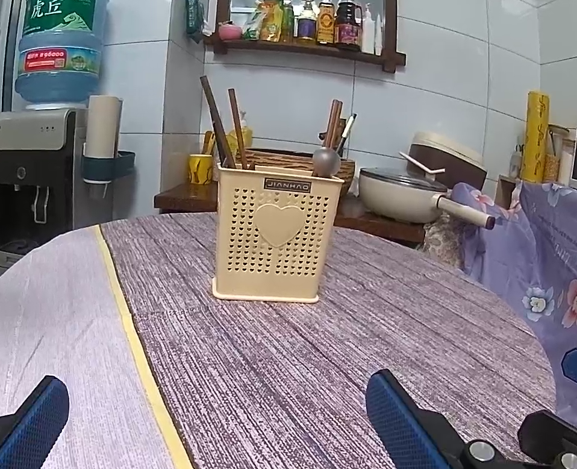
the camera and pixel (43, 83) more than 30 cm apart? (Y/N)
Y
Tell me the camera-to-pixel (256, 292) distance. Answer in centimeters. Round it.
The camera is separated from pixel (256, 292) by 44 cm.
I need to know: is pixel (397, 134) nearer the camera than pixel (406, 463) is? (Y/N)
N
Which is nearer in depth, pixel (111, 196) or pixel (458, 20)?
Of pixel (111, 196) and pixel (458, 20), the lower depth value goes to pixel (111, 196).
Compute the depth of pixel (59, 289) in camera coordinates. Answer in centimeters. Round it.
Pixel (59, 289) lies at roughly 37 cm from the camera.
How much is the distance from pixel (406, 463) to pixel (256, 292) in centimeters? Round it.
Taking depth into account, pixel (406, 463) and pixel (256, 292) are 37 cm apart.
